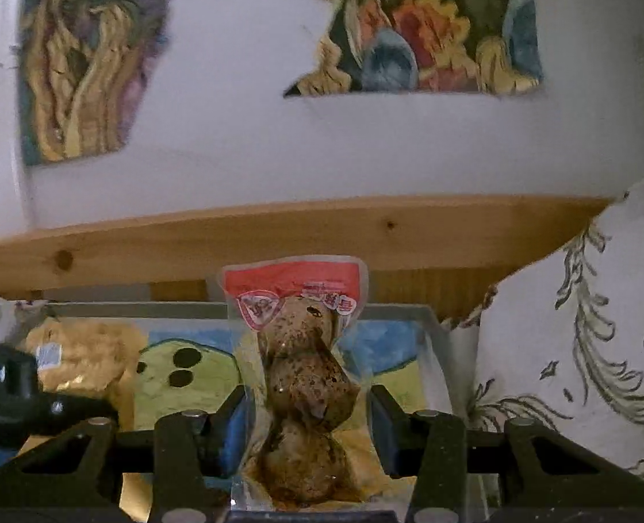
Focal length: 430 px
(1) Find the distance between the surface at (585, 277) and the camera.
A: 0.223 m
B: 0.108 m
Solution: A
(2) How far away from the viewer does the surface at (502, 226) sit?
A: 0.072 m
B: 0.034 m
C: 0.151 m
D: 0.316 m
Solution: D
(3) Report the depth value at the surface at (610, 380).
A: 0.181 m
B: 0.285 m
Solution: A
